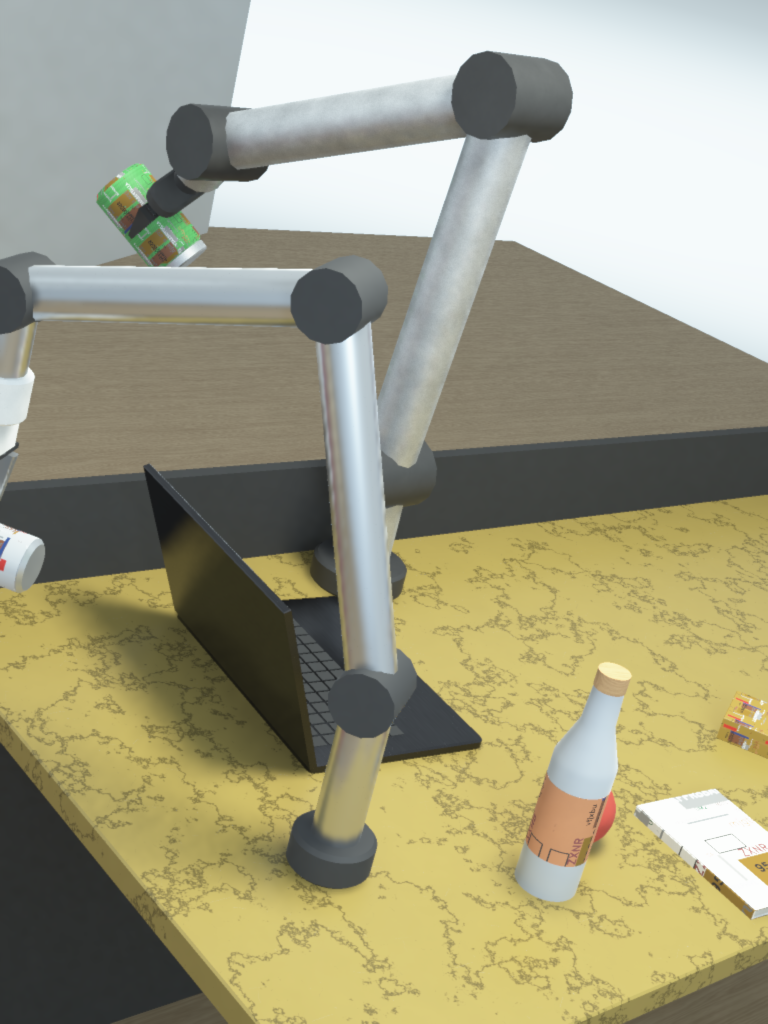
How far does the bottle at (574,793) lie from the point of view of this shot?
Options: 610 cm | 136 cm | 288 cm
136 cm

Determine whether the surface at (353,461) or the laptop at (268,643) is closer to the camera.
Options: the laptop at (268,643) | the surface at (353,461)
the surface at (353,461)

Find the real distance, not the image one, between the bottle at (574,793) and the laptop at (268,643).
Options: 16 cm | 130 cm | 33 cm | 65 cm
33 cm

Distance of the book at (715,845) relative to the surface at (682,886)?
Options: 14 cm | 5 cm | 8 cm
8 cm

